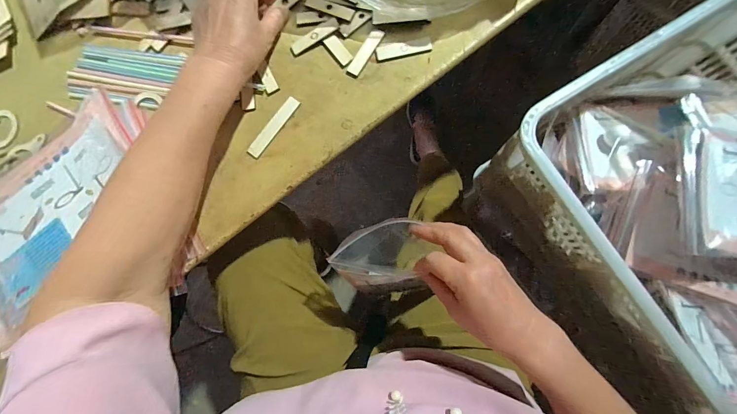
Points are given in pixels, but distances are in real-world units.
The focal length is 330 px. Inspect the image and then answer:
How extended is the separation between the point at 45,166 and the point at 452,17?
504 millimetres

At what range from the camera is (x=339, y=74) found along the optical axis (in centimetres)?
37.2

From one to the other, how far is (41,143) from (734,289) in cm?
86.4

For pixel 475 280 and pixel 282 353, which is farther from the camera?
pixel 282 353

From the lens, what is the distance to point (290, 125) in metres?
0.371

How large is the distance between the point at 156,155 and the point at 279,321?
0.252 m

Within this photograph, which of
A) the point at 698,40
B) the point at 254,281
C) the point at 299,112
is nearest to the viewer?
the point at 299,112

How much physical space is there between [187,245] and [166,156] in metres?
0.121

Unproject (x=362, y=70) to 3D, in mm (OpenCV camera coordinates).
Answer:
(-6, -154, 369)

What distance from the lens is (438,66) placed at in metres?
0.363

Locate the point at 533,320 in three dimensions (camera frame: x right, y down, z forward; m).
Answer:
(0.145, 0.100, 0.289)

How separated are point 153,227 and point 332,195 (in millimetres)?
859

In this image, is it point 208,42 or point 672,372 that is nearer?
point 208,42

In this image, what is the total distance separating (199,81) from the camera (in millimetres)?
301

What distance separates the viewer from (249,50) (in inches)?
12.88

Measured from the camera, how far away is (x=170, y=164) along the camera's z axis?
0.278m

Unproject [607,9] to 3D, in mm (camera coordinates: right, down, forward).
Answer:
(571, -473, 782)

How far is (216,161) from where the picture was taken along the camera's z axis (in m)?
0.375

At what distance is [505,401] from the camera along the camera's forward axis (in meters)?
0.289

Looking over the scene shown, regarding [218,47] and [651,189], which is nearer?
[218,47]

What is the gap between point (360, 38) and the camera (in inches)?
14.72

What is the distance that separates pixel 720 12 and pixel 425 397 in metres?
0.643

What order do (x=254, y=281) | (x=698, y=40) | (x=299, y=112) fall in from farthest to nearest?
1. (x=698, y=40)
2. (x=254, y=281)
3. (x=299, y=112)
